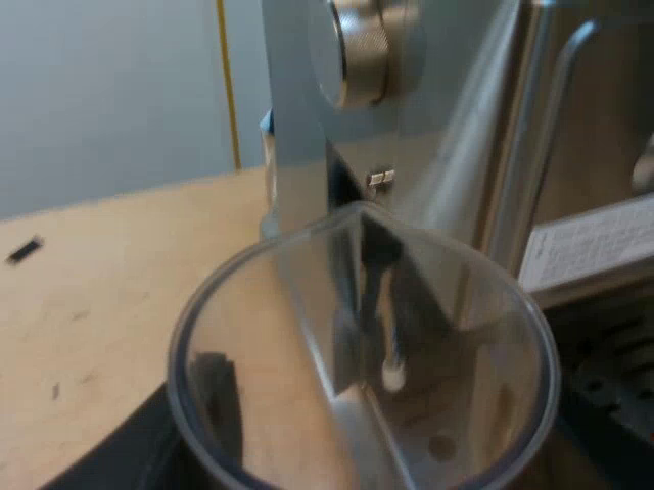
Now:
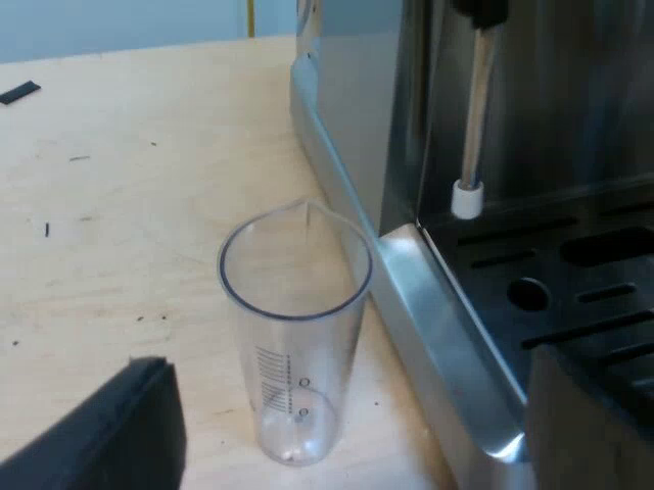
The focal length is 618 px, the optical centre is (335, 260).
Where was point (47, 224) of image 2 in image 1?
[55, 386]
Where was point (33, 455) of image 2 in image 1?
on the gripper
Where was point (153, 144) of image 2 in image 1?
[146, 295]
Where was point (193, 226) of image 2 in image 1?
hidden
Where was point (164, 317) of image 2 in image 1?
hidden
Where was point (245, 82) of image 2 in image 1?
[225, 222]
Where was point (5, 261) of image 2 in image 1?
[22, 427]
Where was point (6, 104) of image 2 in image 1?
[16, 262]
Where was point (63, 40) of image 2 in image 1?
[60, 153]
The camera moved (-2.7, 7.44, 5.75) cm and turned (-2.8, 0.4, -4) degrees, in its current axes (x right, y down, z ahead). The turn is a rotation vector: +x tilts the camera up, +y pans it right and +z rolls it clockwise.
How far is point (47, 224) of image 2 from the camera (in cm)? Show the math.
In image 1: (55, 386)
Lens distortion: small
Corrected for the turn = (55, 386) rotated by (2.8, -0.4, 4) degrees = (45, 335)
Parallax in y = 335 - 224 = 111 px
Pixels from centre = 335 - 260 = 75 px
Depth = (focal length * move down - pixels from centre * move ahead) / parallax = (618 * 7.44 - 75 * 5.75) / 111 = (4597.92 - 431.25) / 111 = 4166.67 / 111 = 37.5 cm
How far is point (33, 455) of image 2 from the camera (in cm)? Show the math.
In image 1: it moves with the camera, so can't triangulate
Estimated depth ≈ 8.2 cm
